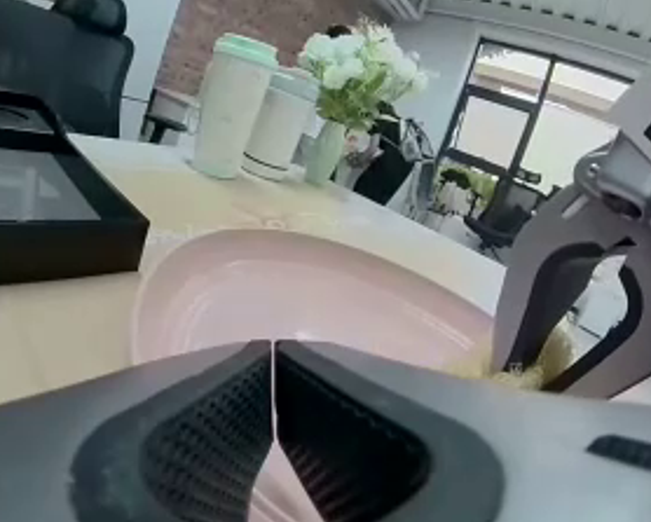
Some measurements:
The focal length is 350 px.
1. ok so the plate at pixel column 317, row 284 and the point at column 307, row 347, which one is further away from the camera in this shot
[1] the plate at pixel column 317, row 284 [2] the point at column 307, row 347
[1] the plate at pixel column 317, row 284
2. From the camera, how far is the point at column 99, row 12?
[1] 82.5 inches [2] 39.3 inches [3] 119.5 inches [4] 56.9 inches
[2] 39.3 inches
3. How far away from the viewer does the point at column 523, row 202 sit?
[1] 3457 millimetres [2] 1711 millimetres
[1] 3457 millimetres
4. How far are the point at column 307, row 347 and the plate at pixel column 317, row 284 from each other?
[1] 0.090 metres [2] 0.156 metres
[2] 0.156 metres
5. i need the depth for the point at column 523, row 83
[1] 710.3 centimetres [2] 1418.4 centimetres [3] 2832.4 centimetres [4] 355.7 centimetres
[4] 355.7 centimetres
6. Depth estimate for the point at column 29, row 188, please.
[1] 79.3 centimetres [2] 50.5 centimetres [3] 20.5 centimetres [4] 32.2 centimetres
[3] 20.5 centimetres
